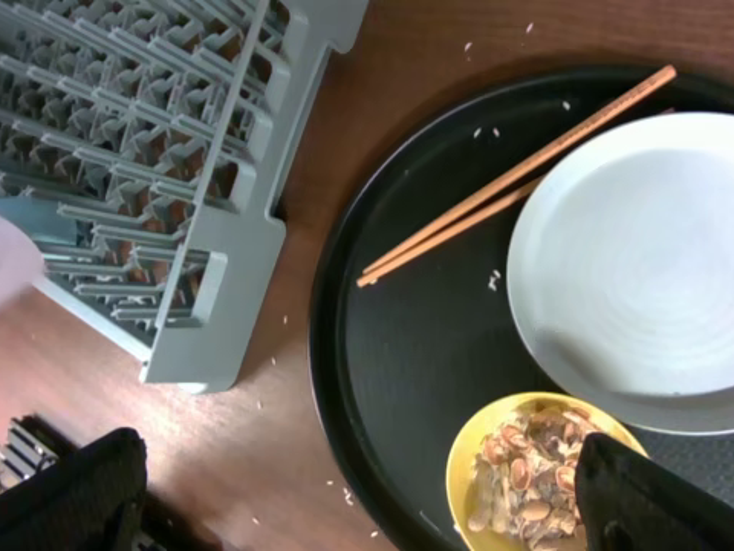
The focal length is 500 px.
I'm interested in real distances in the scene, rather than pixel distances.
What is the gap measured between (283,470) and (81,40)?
51.4 cm

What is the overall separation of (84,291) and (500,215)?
0.411m

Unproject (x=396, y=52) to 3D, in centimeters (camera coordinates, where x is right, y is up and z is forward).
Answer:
(2.4, 18.1, 40.2)

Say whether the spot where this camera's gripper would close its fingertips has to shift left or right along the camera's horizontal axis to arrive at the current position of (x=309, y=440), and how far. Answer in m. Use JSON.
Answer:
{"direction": "left", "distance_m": 0.047}

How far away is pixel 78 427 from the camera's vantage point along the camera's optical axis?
21.46 inches

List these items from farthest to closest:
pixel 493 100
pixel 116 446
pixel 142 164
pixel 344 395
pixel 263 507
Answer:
pixel 142 164 → pixel 263 507 → pixel 344 395 → pixel 493 100 → pixel 116 446

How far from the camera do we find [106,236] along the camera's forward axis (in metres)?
0.468

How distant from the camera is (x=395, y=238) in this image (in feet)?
1.279

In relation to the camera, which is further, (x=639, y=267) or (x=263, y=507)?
(x=263, y=507)

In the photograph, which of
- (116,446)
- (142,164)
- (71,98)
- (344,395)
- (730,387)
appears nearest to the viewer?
(116,446)

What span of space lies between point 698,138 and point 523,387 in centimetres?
18.7

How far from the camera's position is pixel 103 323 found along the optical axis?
1.610 feet

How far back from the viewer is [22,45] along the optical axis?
23.37 inches

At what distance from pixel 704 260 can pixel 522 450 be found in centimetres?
16.3

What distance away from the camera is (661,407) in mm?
302

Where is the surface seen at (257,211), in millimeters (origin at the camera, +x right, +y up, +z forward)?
(-88, 51, 398)

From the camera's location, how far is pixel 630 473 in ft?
0.254

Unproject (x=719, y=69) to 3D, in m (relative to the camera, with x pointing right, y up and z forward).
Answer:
(0.217, 0.127, 0.306)

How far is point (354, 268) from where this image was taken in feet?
1.326

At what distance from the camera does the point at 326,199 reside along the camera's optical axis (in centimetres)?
42.2

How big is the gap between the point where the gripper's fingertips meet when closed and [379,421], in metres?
0.304

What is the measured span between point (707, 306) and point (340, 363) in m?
0.255

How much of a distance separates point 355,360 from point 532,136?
0.214 metres

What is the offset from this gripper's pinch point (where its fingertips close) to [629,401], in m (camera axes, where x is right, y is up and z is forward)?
(0.165, -0.044, 0.215)

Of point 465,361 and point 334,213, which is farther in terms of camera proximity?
point 334,213

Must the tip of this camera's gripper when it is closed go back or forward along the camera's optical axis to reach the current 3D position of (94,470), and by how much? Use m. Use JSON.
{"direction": "back", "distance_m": 0.019}
